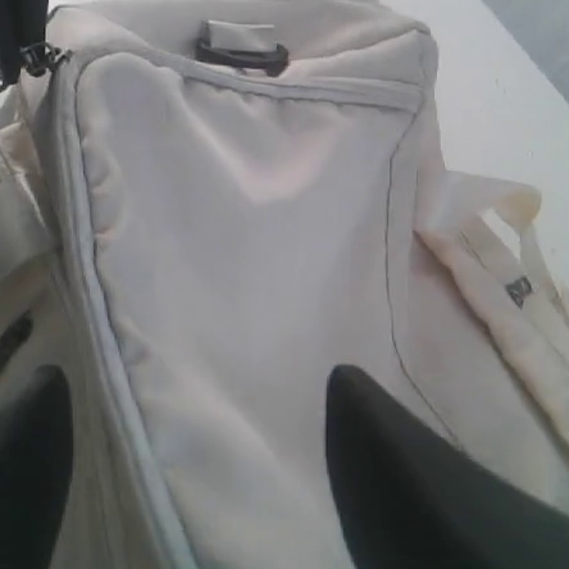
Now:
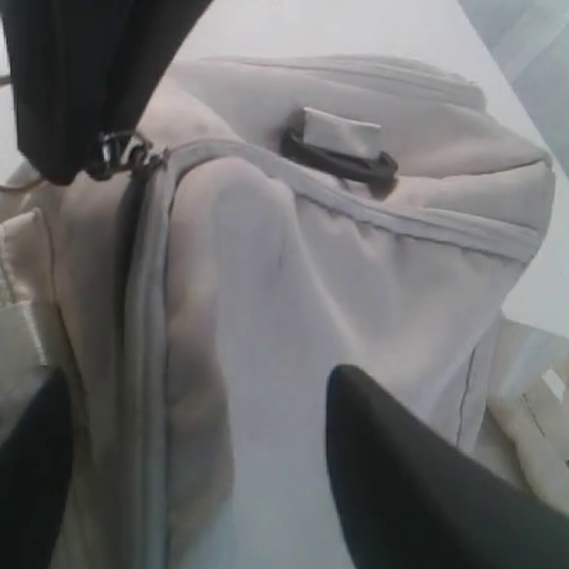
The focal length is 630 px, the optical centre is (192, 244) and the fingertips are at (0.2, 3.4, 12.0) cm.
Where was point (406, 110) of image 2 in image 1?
[297, 7]
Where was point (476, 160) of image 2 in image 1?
[357, 38]
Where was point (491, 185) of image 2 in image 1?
[365, 53]
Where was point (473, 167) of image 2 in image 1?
[355, 43]
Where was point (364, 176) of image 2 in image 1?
[260, 63]
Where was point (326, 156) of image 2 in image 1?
[228, 55]
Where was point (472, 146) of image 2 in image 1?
[354, 29]
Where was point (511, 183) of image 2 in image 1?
[384, 50]
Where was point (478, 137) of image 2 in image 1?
[360, 21]
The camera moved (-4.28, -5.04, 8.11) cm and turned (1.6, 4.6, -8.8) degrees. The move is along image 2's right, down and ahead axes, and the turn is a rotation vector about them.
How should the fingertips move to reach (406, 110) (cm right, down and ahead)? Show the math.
Match in image 1: (297, 7)
Lens distortion: small
With the camera's turn undone = (297, 7) rotated by (-1.6, -4.6, 8.8) degrees = (278, 44)
Parallax in x = 278 - 406 = -128 px
Pixels from centre = 278 - 192 = 86 px
Depth = (focal length * move right - pixels from centre * move ahead) / parallax = (630 * (-4.28) - 86 * 8.11) / (-128) = (-2696.4 - 697.46) / (-128) = -3393.86 / (-128) = 26.5 cm
Right of the camera = (x - centre x) * depth / focal length = (406 - 192) * 26.5 / 630 = 9.0 cm
Down from the camera = (y - centre y) * depth / focal length = (110 - 244) * 26.5 / 630 = -5.6 cm
Offset = (right, down, depth) - fingertips = (9.0, -5.6, 26.5) - (0.2, 3.4, 12.0) = (8.8, -9.0, 14.5) cm
Would the fingertips close on that exact spot? no
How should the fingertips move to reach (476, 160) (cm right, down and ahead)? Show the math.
Match in image 1: (357, 38)
Lens distortion: small
With the camera's turn undone = (357, 38) rotated by (-1.6, -4.6, 8.8) degrees = (330, 84)
Parallax in x = 330 - 476 = -146 px
Pixels from centre = 330 - 192 = 138 px
Depth = (focal length * move right - pixels from centre * move ahead) / parallax = (630 * (-4.28) - 138 * 8.11) / (-146) = (-2696.4 - 1119.18) / (-146) = -3815.58 / (-146) = 26.1 cm
Right of the camera = (x - centre x) * depth / focal length = (476 - 192) * 26.1 / 630 = 11.8 cm
Down from the camera = (y - centre y) * depth / focal length = (160 - 244) * 26.1 / 630 = -3.5 cm
Offset = (right, down, depth) - fingertips = (11.8, -3.5, 26.1) - (0.2, 3.4, 12.0) = (11.6, -6.9, 14.1) cm
Would the fingertips close on that exact spot? no
